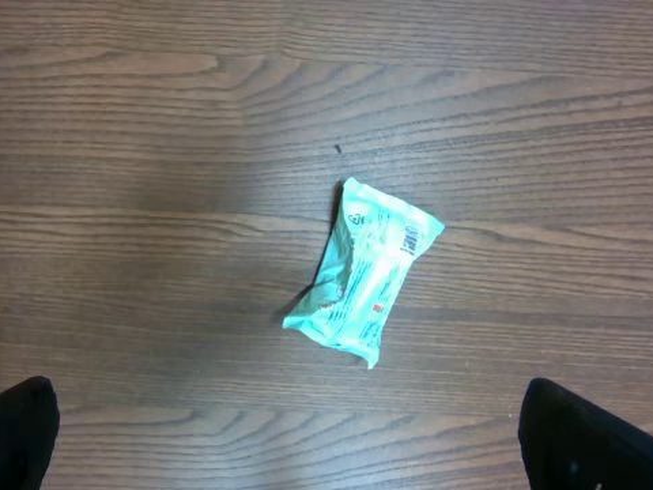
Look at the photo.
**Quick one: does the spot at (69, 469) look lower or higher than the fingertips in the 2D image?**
Lower

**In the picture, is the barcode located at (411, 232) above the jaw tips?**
Yes

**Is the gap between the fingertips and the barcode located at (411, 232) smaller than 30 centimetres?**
Yes

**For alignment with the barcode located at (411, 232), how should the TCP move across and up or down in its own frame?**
Right: 9.7 centimetres and down: 6.4 centimetres

